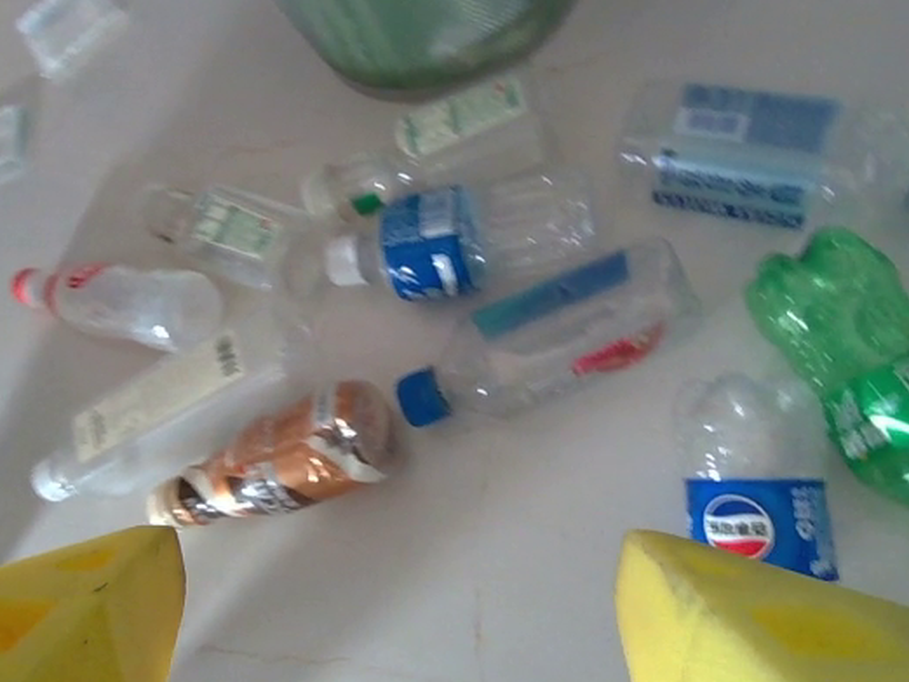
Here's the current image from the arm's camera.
Would a 9.5 cm slot accommodate the brown bottle near column 281, row 456 widthwise?
Yes

If I'm looking through this camera, how far away is the brown bottle near column 281, row 456 (cm)?
36.8 cm

